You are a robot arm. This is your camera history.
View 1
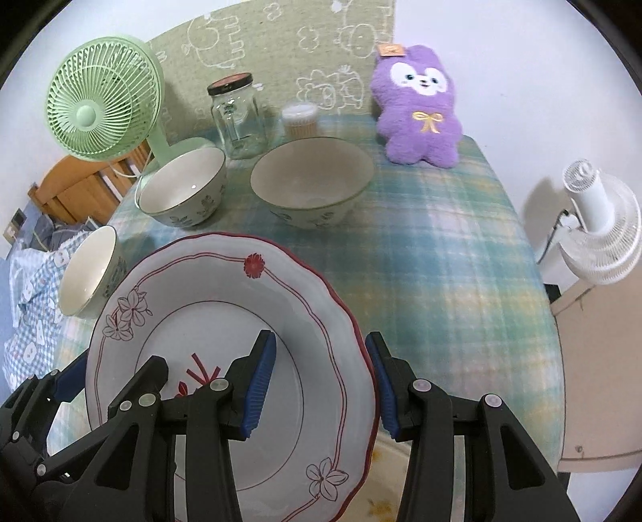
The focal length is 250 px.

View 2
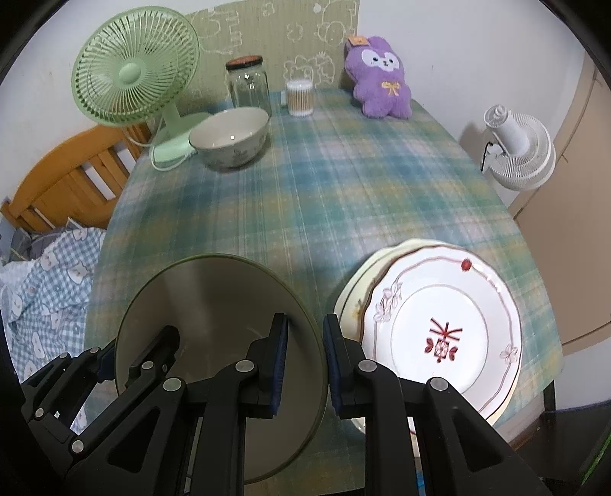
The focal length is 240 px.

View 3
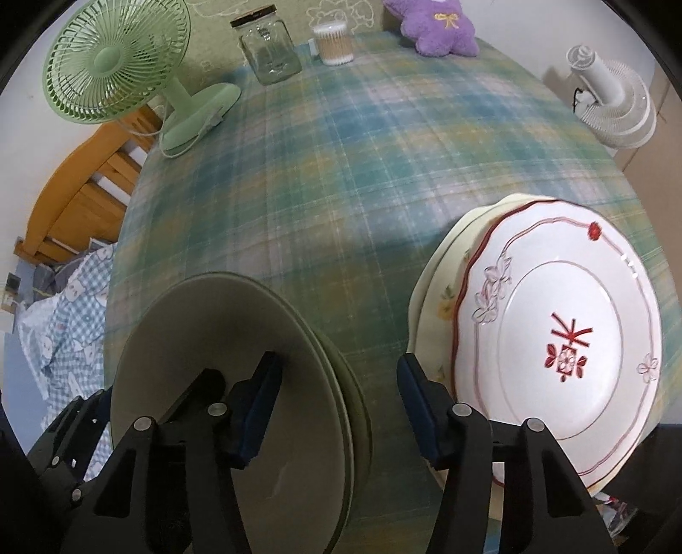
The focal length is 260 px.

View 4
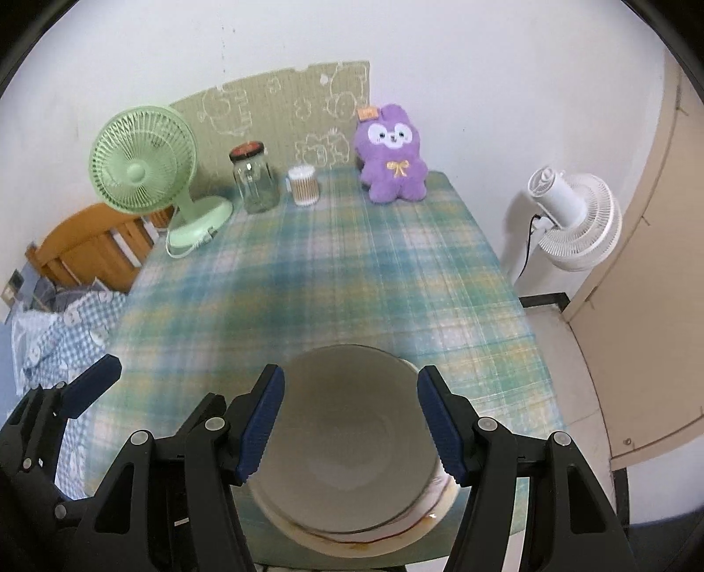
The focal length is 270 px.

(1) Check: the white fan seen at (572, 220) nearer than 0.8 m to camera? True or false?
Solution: true
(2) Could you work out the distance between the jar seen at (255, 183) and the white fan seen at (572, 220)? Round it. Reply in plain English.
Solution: Roughly 0.73 m.
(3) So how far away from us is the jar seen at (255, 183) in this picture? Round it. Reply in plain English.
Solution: The jar seen at (255, 183) sits about 0.46 m away.
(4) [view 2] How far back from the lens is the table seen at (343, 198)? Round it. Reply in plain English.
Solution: That's 0.30 m.
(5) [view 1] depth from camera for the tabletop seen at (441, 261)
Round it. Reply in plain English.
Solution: 0.24 m or so.
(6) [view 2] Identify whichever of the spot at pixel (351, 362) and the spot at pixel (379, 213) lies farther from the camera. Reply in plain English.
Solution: The spot at pixel (379, 213), by depth.
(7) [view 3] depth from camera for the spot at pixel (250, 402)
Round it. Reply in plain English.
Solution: That's 0.08 m.
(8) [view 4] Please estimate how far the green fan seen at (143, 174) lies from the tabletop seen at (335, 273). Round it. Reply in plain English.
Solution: That's roughly 0.37 m.
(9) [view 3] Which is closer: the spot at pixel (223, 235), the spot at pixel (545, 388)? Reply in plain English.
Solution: The spot at pixel (545, 388).
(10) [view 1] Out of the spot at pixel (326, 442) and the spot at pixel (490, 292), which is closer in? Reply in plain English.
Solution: Should be the spot at pixel (326, 442).
